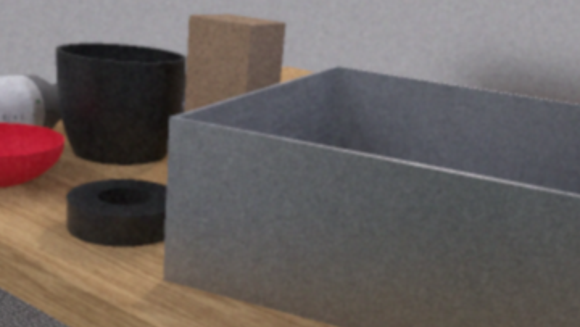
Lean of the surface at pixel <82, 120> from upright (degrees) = 9
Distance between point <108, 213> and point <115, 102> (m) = 0.145
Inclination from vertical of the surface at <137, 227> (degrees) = 0
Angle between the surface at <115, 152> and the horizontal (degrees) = 72
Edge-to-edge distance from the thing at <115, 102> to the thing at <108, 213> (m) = 0.081
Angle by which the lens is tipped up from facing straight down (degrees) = 74
